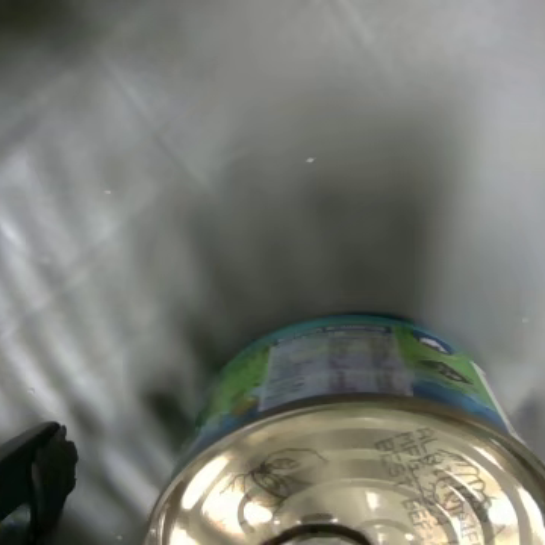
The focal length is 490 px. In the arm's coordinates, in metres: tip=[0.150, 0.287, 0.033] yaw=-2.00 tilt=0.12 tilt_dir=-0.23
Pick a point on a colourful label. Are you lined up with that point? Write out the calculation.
Colourful label: pixel (341, 355)
Going straight down, the gripper lands at: (312, 447)
Error right in the picture ≈ 0.005 m
Error up in the picture ≈ 0.020 m
Picture right, in the arm's axes = (cos(yaw), sin(yaw)) = (cos(-2.00), sin(-2.00)) = (-0.416, -0.909)
Picture up, in the arm's axes = (-sin(yaw), cos(yaw)) = (0.909, -0.416)
Move = error right × picture right + error up × picture up = 0.005 × (-0.416, -0.909) + 0.020 × (0.909, -0.416) = (0.016, -0.013) m
New position = tip + move = (0.150, 0.287) + (0.016, -0.013) = (0.166, 0.274) m
Length of the move = √(0.016² + (-0.013)²) = 0.021 m
Lined up (within 0.02 m)? 0.021 ≥ 0.02, so no
